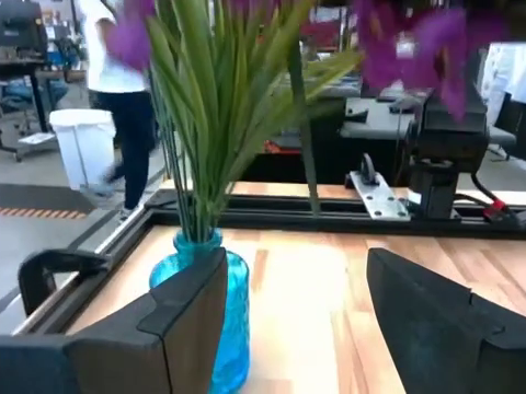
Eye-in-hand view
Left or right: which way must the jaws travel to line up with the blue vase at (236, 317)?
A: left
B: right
A: left

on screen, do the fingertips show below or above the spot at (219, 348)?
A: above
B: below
A: above

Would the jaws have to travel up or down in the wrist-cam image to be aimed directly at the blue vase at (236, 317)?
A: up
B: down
B: down

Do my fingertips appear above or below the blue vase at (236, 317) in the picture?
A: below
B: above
B: above

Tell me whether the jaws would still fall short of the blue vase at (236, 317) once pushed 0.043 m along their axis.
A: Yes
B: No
A: Yes

